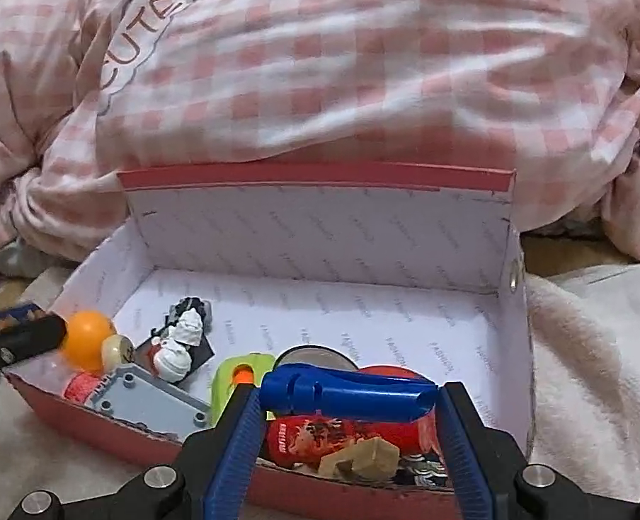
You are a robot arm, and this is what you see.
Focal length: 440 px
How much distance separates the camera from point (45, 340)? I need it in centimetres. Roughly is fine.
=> About 18 centimetres.
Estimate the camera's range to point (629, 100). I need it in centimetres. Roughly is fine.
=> About 25 centimetres.
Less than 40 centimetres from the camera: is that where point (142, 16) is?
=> Yes.
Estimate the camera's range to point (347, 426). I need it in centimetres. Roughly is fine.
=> About 16 centimetres.
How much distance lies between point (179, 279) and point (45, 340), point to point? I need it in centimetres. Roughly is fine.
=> About 16 centimetres.
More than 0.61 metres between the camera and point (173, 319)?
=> No.
